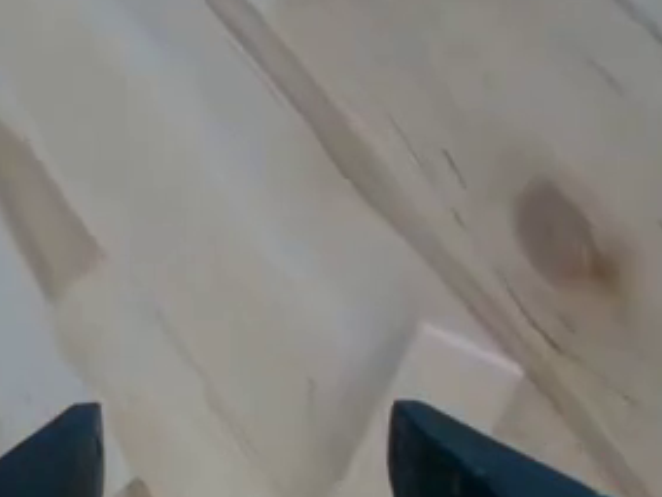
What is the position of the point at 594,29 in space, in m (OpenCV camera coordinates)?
(0.065, -0.055, 0.215)

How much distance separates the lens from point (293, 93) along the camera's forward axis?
0.788 ft

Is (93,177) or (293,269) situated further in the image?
(93,177)

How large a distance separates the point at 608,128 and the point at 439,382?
0.255ft

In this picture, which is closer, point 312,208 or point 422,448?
point 422,448

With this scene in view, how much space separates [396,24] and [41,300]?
6.04 inches

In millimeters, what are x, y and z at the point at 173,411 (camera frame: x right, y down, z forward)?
(-53, 55, 251)

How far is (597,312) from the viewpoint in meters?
0.214

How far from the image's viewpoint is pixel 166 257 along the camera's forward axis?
253 mm

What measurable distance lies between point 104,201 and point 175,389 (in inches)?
2.76

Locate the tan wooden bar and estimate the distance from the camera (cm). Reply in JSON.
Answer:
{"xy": [455, 375], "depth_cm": 21.3}

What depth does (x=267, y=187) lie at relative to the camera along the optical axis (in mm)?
242

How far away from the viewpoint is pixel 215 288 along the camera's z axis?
0.810 feet

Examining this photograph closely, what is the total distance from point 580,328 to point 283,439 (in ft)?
0.298

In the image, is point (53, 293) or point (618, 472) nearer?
point (618, 472)

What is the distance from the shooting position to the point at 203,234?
249 mm

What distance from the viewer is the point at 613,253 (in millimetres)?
213

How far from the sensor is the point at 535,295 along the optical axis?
0.717 feet
